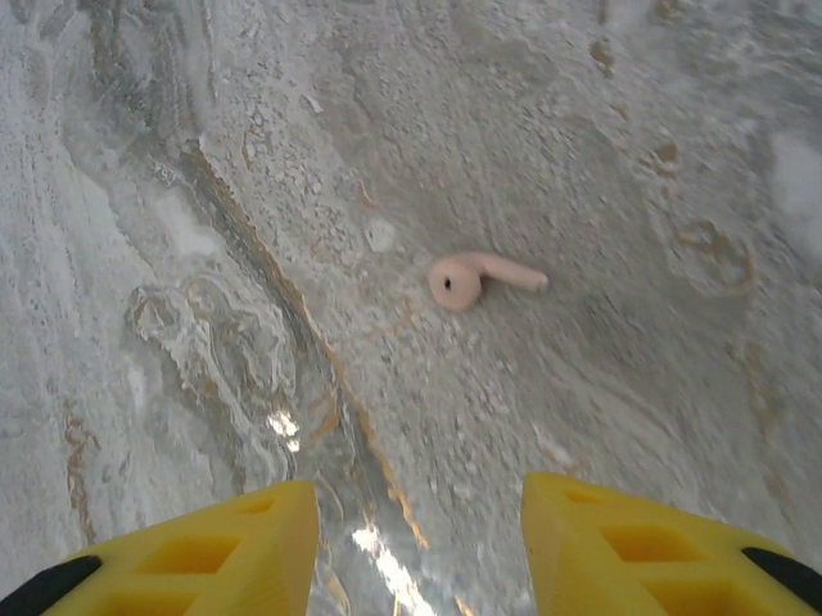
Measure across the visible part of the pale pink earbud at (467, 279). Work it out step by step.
Physical span: about 2.7 cm
Opposite edges: (431, 289), (524, 264)
Span in the image = sqrt((524 - 431)^2 + (289 - 264)^2) = 96 px
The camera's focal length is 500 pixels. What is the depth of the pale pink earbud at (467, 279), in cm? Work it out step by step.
Depth = focal length * physical span / span in the image = 500 * 2.7 / 96 = 14.1 cm
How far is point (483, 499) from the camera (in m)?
0.146
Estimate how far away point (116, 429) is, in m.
0.197
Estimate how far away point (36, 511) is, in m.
0.210
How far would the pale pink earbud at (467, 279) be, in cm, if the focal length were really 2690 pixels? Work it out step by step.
Depth = focal length * physical span / span in the image = 2690 * 2.7 / 96 = 75.7 cm
